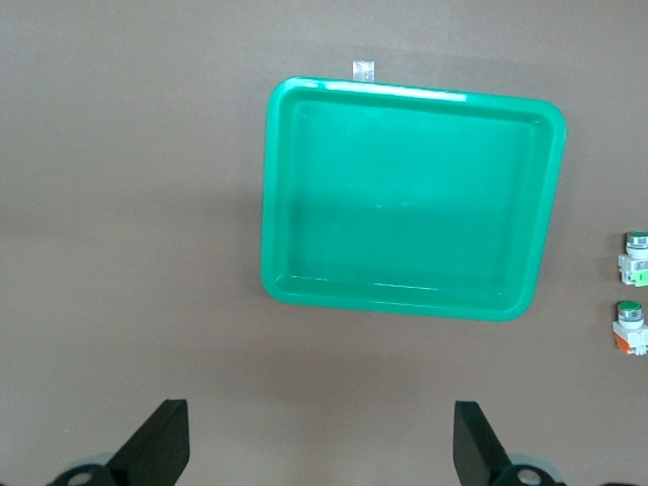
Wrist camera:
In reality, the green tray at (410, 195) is 33cm wide.
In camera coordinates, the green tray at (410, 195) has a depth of 55cm.
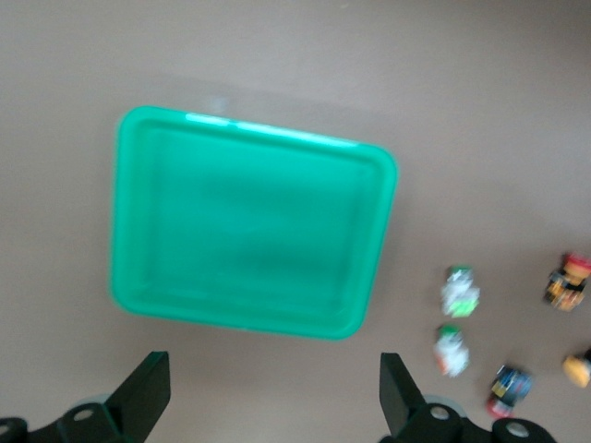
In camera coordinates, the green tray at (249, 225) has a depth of 47cm.
